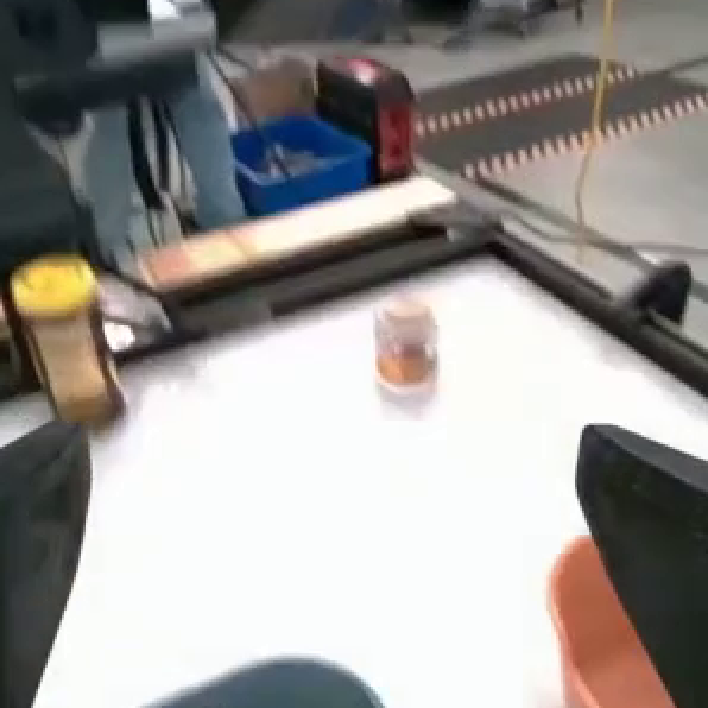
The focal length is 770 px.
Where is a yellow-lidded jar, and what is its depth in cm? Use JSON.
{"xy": [53, 283], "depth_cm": 48.3}
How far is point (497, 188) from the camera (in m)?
2.637
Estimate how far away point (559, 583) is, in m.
0.300
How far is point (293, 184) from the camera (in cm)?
248.9
